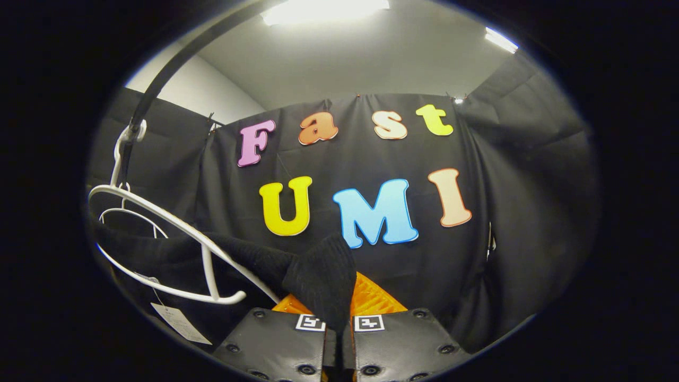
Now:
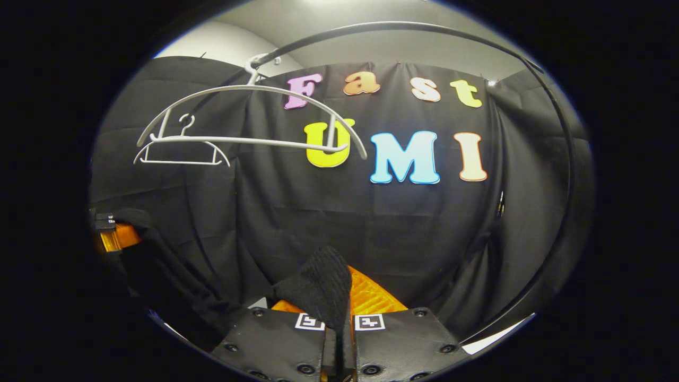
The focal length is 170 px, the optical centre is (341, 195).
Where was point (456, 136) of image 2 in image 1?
[430, 176]
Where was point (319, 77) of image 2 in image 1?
[272, 125]
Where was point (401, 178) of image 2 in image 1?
[373, 240]
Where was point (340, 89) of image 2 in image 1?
[295, 138]
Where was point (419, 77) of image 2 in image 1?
[382, 111]
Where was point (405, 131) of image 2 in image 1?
[371, 183]
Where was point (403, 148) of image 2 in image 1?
[371, 206]
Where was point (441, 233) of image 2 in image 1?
[430, 288]
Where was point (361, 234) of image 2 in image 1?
hidden
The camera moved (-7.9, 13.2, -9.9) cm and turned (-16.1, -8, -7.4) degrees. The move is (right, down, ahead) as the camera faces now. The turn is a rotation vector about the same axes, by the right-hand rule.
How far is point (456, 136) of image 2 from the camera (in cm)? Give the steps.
Same point in image 1: (430, 176)
Lens distortion: too large to triangulate
Estimated depth: about 68.1 cm
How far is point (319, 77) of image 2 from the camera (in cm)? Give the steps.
Same point in image 1: (272, 125)
Lens distortion: too large to triangulate
Estimated depth: about 90.8 cm
